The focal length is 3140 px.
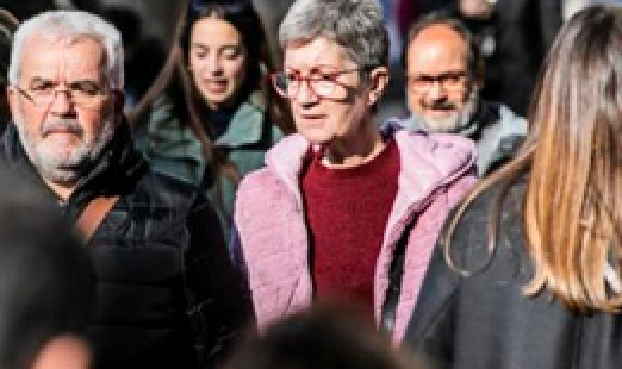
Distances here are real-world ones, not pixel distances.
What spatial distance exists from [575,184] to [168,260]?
112 centimetres

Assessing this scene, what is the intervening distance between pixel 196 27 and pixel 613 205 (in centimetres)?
381

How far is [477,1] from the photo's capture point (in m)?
14.0

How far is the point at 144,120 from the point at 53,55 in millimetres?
2470

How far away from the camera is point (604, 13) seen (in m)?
5.84

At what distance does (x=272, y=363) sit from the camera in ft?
11.0

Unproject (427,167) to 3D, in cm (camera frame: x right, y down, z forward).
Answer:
(28, -4, 743)

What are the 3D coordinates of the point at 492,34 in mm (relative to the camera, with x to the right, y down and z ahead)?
(810, -672, 14066)

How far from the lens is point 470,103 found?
31.5 ft

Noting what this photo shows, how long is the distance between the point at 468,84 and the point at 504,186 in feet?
12.3

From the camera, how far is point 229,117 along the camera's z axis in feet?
30.6

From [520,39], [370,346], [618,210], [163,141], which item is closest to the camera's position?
[370,346]

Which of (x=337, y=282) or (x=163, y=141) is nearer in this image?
(x=337, y=282)

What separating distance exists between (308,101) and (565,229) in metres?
1.99

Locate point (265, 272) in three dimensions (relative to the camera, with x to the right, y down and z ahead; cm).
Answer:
(-11, 21, 741)

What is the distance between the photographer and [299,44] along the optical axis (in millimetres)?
7726

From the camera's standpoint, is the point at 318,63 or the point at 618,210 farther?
the point at 318,63

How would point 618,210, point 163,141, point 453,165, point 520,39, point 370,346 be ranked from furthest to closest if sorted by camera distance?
1. point 520,39
2. point 163,141
3. point 453,165
4. point 618,210
5. point 370,346

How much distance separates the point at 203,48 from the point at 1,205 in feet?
20.7

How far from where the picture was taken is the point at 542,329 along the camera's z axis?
5801 millimetres

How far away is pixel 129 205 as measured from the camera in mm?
6595

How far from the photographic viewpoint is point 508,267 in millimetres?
5811
